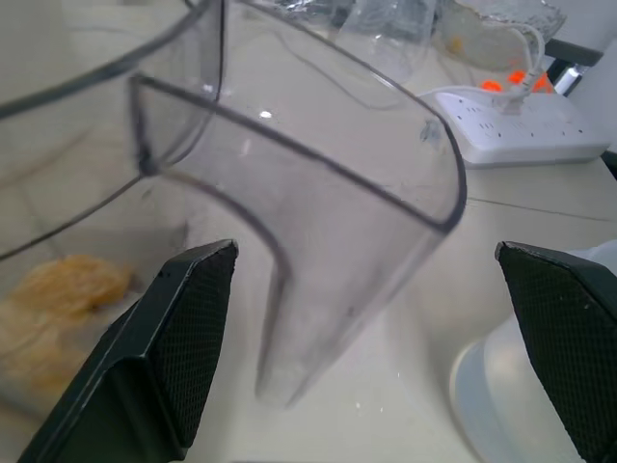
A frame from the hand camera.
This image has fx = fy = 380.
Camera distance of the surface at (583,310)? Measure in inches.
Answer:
2.7
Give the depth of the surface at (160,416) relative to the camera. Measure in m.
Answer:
0.061
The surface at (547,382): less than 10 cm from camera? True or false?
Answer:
true
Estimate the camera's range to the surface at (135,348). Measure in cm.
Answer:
5.7
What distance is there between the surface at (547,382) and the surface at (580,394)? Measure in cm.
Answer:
1.0
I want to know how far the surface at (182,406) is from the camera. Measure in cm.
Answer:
6.6
